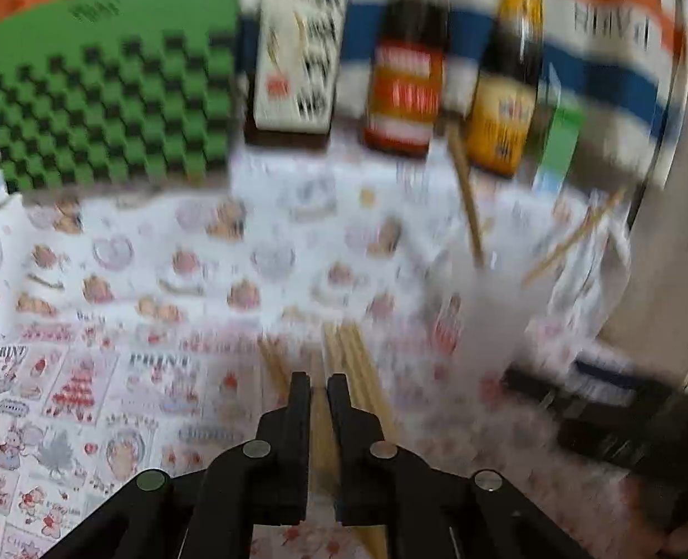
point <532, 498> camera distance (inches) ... 7.3
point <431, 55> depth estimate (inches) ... 9.1
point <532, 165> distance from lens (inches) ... 12.7
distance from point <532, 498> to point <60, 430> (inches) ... 13.6
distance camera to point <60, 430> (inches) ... 6.4
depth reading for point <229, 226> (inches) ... 9.7
